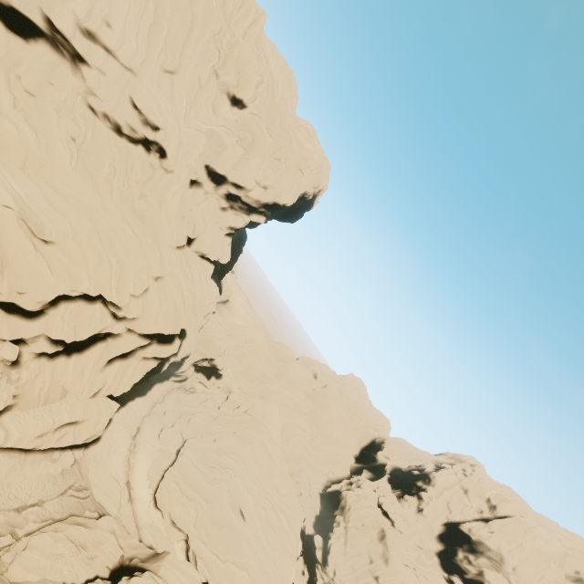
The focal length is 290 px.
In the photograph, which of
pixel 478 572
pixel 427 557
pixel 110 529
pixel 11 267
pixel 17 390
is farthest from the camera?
pixel 427 557

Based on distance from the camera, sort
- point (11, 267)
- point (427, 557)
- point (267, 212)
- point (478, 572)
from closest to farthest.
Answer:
point (11, 267) → point (267, 212) → point (478, 572) → point (427, 557)

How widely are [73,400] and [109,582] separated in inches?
562

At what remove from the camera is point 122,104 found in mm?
26953

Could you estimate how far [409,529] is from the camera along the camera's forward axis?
54.3m

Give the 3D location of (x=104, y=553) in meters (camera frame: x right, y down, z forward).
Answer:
(-14.07, 19.61, 21.91)

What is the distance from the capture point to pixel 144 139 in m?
28.7

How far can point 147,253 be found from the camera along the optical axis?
27891 millimetres

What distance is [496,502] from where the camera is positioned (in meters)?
50.5

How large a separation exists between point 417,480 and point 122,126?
2935 inches

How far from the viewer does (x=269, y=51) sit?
37.7 metres

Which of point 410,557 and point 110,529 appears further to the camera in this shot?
point 410,557

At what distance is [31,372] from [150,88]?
89.8ft

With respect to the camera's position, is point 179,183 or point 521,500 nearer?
point 179,183

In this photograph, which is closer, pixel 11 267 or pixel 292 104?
pixel 11 267

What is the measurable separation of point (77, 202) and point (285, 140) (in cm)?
2328

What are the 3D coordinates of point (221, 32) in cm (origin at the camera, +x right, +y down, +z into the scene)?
(-780, -2864, 3222)

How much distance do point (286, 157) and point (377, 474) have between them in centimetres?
7387

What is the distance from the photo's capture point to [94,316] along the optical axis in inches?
972

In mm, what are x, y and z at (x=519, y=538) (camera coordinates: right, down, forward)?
(36523, 39598, 46844)

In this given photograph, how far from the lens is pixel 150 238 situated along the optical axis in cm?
2878

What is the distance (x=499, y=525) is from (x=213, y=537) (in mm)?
46200

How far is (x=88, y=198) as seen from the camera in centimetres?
2503
